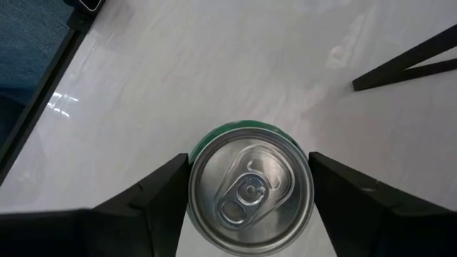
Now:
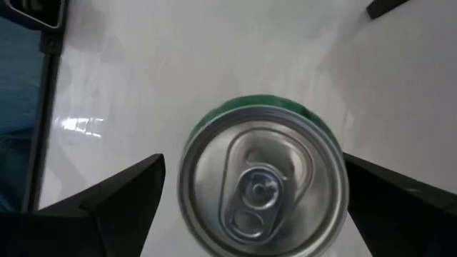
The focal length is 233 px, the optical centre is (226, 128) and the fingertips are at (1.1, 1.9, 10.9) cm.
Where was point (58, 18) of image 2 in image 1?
[98, 3]
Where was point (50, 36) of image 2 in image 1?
[81, 14]
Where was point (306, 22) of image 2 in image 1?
[304, 76]
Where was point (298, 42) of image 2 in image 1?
[292, 89]
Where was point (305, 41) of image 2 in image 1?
[298, 91]
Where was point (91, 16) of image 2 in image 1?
[125, 10]
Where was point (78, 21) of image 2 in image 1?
[112, 11]
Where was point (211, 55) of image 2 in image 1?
[218, 78]
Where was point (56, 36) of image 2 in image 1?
[90, 17]
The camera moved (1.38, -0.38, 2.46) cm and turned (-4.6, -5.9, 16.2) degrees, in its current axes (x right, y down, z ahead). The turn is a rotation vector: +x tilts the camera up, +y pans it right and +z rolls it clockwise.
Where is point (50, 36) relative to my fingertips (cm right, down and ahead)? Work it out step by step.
Same point in image 1: (81, 14)
Lens distortion: small
Without the rotation = (81, 14) rotated by (4.6, 5.9, -16.2) degrees = (81, 40)
Parallax in x = 81 - 50 = 31 px
Pixels from centre = 81 - 226 = -145 px
Depth = (focal length * move right - pixels from centre * move ahead) / parallax = (233 * 1.38 - (-145) * 2.46) / 31 = (321.54 - (-356.7)) / 31 = 678.24 / 31 = 21.9 cm
Right of the camera ~ -16.8 cm
Down from the camera ~ -8.8 cm
Offset = (right, down, depth) - fingertips = (-16.8, -8.8, 21.9) - (1.1, 1.9, 10.9) = (-17.9, -10.7, 11.0) cm
Would the fingertips close on that exact spot? no
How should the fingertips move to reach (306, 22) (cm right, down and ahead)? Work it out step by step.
Same point in image 1: (304, 76)
Lens distortion: small
Without the rotation = (304, 76) rotated by (4.6, 5.9, -16.2) degrees = (312, 29)
Parallax in y = 29 - 22 = 7 px, too small to triangulate
Estimated depth ~ 19.3 cm
Right of the camera = (x - centre x) * depth / focal length = (306 - 226) * 19.3 / 233 = 6.6 cm
Down from the camera = (y - centre y) * depth / focal length = (22 - 128) * 19.3 / 233 = -8.8 cm
Offset = (right, down, depth) - fingertips = (6.6, -8.8, 19.3) - (1.1, 1.9, 10.9) = (5.5, -10.7, 8.4) cm
Would the fingertips close on that exact spot? no
